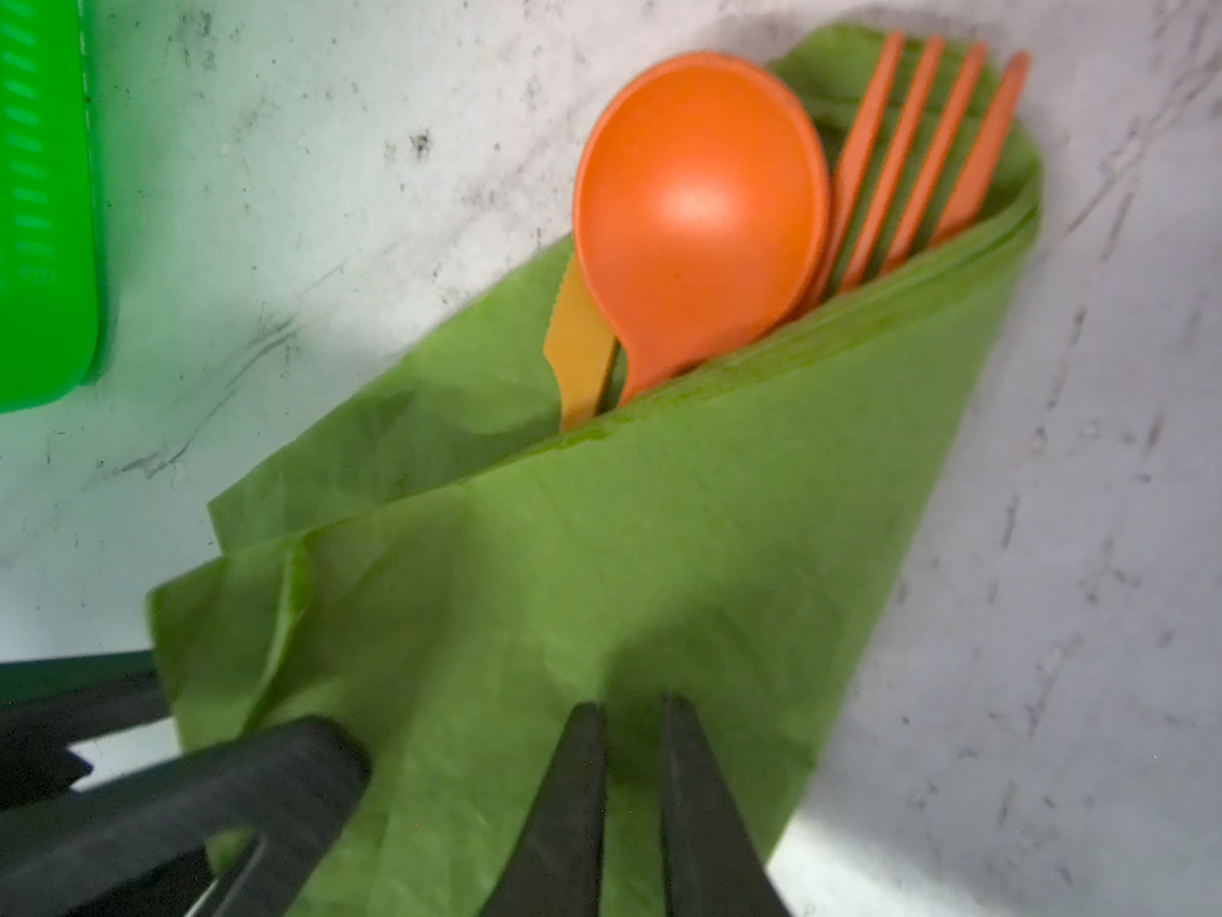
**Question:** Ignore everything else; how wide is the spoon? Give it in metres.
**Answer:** 0.042 meters.

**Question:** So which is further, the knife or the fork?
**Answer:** The knife.

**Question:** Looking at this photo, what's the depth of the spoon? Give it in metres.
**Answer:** 0.087 meters.

